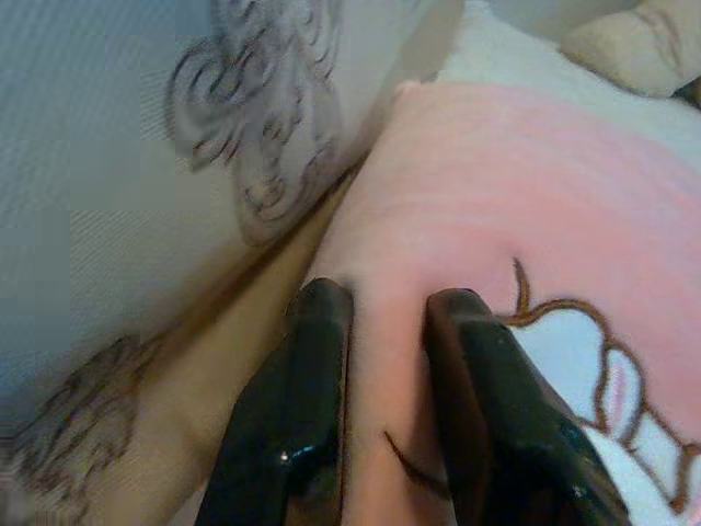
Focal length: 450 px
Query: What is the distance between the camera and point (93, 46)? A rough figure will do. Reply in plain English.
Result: The camera sees point (93, 46) at a depth of 8 centimetres.
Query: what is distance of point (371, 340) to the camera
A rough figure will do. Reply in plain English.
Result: Point (371, 340) lies at roughly 9 centimetres from the camera.
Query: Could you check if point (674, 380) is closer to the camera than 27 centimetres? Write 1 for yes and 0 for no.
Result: 1
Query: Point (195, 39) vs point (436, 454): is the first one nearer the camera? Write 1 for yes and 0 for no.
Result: 0
